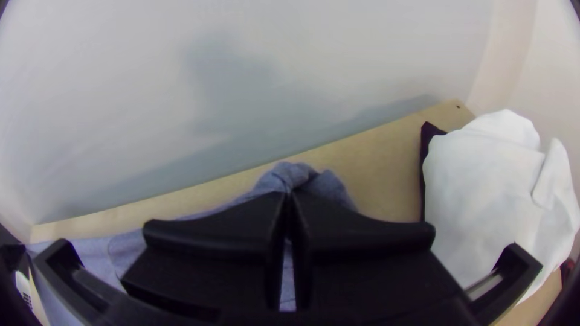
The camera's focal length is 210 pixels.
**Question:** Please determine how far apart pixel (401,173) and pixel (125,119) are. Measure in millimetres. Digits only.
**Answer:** 329

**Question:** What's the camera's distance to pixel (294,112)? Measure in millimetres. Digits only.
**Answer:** 278

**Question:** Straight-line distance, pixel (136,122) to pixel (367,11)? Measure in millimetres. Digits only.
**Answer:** 312

